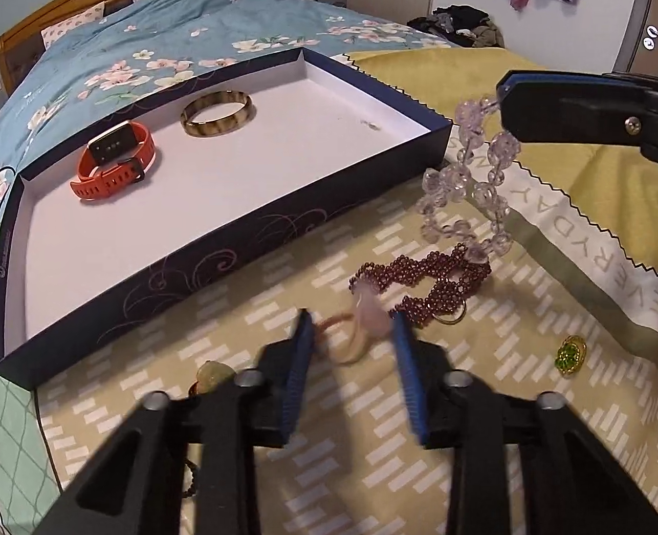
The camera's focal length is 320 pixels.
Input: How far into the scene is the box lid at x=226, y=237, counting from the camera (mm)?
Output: Maybe 127 millimeters.
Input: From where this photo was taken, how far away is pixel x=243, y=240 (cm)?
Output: Roughly 13.5 centimeters.
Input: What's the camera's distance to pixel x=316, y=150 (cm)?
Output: Approximately 19.9 centimeters.
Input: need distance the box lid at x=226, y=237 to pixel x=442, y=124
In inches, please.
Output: Roughly 5.7 inches.
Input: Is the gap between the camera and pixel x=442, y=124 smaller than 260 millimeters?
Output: yes
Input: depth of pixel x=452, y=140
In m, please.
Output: About 0.212 meters from the camera.
